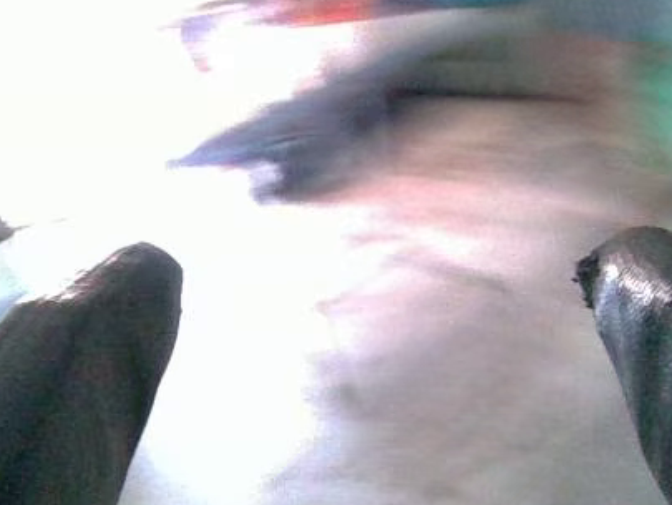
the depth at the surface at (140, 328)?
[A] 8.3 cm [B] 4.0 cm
A
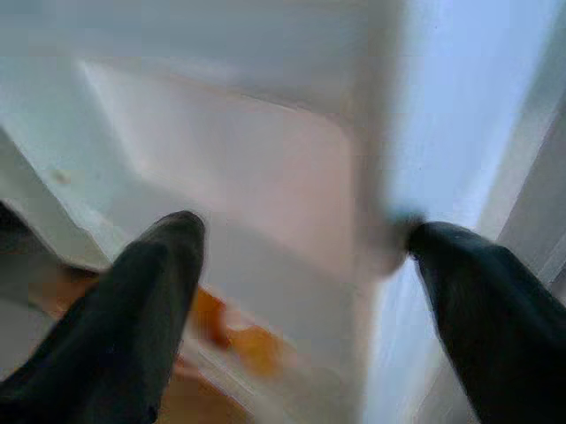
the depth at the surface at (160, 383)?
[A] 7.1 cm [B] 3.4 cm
A
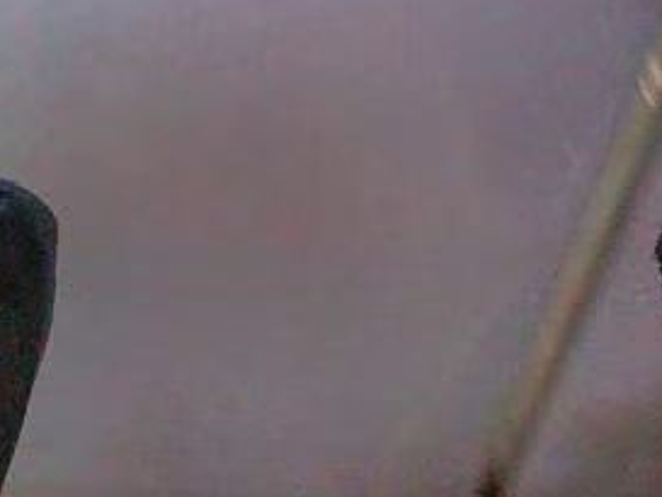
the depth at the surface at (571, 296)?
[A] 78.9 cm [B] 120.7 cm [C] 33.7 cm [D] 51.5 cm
D
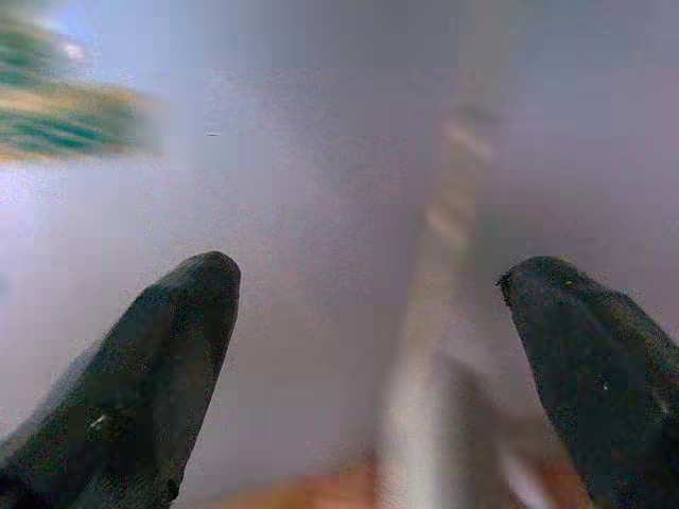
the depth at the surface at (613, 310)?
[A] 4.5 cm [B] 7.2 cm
B
